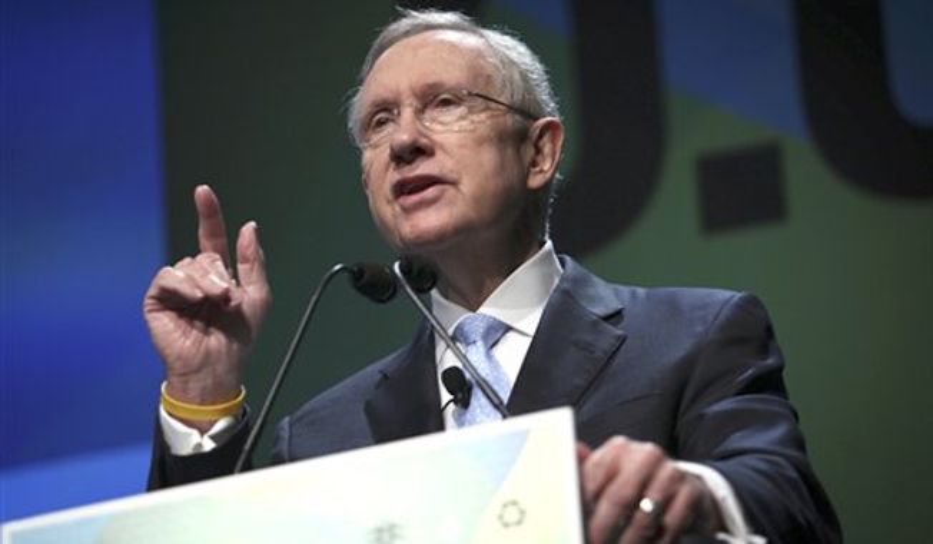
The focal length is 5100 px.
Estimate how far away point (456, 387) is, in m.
4.00
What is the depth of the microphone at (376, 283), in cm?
394.2
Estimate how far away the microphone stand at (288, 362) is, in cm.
383.3
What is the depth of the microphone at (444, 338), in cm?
385.6
